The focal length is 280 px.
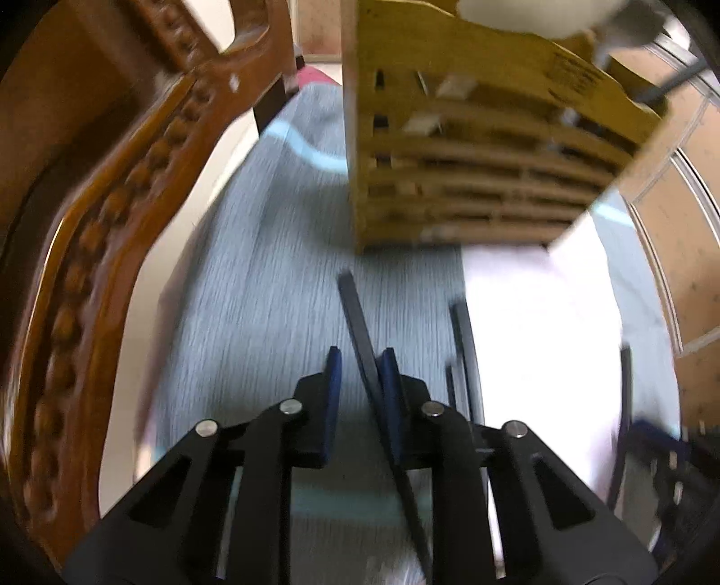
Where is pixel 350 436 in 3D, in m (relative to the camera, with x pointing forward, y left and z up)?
(0.107, 0.004, -0.065)

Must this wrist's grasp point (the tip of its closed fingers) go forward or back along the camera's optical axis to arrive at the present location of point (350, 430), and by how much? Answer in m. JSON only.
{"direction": "back", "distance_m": 0.022}

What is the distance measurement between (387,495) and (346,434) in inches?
1.31

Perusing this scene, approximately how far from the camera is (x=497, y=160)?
0.083 meters

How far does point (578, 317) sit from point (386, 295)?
0.414 ft

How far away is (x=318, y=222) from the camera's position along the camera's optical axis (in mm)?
147

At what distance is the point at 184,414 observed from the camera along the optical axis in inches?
3.79

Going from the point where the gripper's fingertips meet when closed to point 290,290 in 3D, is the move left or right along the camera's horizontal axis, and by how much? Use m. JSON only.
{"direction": "left", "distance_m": 0.033}

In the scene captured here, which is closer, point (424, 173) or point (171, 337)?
point (424, 173)

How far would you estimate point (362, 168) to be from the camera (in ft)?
0.302

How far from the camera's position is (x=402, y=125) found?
7.3 centimetres

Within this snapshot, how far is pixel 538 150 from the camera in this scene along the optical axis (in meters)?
0.078

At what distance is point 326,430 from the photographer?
0.237 ft

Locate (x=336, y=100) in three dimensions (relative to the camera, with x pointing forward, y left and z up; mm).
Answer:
(202, 20, 164)

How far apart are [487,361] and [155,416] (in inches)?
6.38

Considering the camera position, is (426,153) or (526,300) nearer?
(426,153)

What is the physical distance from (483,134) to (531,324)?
0.331 ft

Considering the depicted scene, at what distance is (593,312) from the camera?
0.135 m

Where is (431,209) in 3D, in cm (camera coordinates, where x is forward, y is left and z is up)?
(11.0, -3.0, 3.3)

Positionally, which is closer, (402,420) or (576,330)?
(402,420)

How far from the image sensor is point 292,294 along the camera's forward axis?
0.422 feet

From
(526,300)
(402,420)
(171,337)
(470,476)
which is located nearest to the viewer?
(470,476)

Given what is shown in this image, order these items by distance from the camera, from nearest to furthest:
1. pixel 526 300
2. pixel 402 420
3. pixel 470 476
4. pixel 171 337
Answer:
1. pixel 470 476
2. pixel 402 420
3. pixel 171 337
4. pixel 526 300

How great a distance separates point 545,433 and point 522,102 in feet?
0.487

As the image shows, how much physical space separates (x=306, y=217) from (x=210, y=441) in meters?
0.120

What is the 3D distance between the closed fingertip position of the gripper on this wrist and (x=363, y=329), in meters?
0.017

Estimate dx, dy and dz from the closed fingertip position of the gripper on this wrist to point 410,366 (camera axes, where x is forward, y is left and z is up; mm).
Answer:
(-12, -23, -1)
